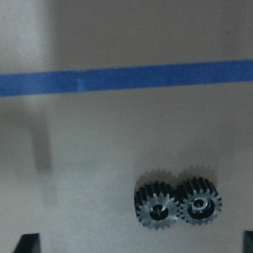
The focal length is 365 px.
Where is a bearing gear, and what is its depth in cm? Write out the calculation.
Pixel: (199, 202)
Edges: (197, 178), (202, 223)
Apparent size = sqrt((202 - 197)^2 + (223 - 178)^2) = 45 px
True size ≈ 2.2 cm
Depth = focal length * true size / apparent size = 365 * 2.2 / 45 = 17.8 cm
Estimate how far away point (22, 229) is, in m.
0.186
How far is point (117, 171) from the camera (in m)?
0.177
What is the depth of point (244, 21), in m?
0.153
